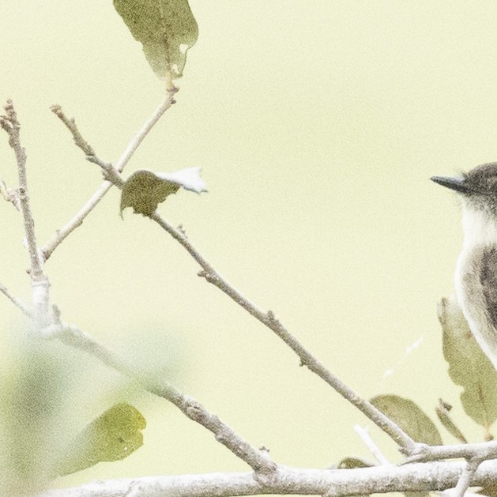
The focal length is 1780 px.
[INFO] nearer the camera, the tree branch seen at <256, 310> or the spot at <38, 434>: spot at <38, 434>
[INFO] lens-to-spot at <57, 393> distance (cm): 42.7
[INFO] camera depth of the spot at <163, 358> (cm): 43.7
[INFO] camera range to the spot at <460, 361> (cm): 68.5
